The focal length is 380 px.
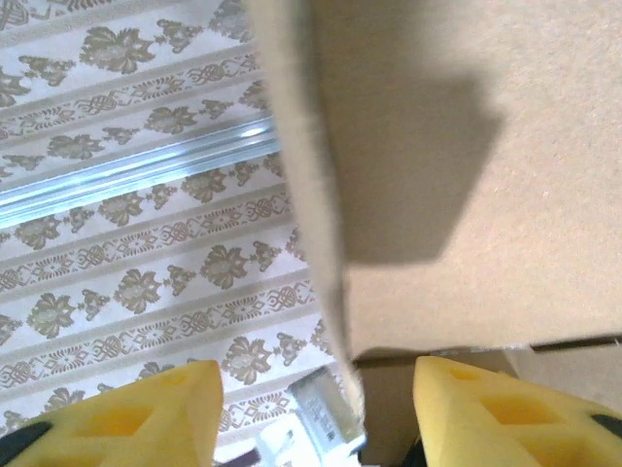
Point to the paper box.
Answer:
(466, 146)

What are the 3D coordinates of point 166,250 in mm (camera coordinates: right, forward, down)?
(-226, 582, 27)

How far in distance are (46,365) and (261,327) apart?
1.062ft

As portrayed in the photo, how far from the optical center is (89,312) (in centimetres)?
56.7

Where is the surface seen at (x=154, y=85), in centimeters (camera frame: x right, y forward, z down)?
(-18.9, 44.6, -17.5)

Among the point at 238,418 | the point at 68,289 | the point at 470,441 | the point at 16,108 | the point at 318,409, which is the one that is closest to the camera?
the point at 470,441

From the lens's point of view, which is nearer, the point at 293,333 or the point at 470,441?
the point at 470,441

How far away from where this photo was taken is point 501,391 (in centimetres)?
7.3

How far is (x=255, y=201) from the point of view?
0.594 metres

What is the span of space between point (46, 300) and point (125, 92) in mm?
349

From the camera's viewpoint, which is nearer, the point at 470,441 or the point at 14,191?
the point at 470,441

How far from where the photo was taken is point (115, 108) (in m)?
0.466

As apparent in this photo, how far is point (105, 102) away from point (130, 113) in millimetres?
36

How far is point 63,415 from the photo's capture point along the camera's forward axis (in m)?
0.067

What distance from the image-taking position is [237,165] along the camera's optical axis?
0.606m

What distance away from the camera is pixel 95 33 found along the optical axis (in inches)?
14.01

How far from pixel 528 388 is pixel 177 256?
56.7cm

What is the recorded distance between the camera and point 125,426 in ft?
0.244
